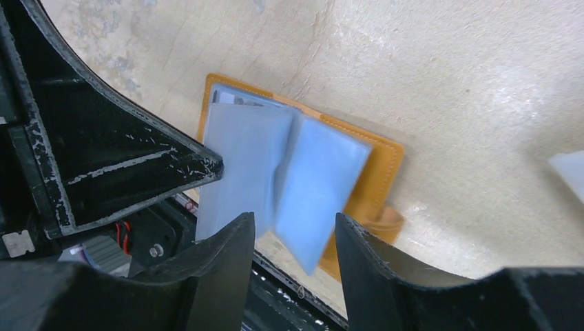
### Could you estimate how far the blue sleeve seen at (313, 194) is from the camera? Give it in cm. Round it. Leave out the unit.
20

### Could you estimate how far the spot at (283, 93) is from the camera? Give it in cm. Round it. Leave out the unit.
21

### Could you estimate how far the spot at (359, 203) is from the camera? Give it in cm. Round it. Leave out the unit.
20

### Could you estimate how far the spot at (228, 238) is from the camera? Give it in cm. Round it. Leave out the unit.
10

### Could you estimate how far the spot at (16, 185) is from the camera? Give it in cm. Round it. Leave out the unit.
11

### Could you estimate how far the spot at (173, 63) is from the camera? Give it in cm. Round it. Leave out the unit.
25

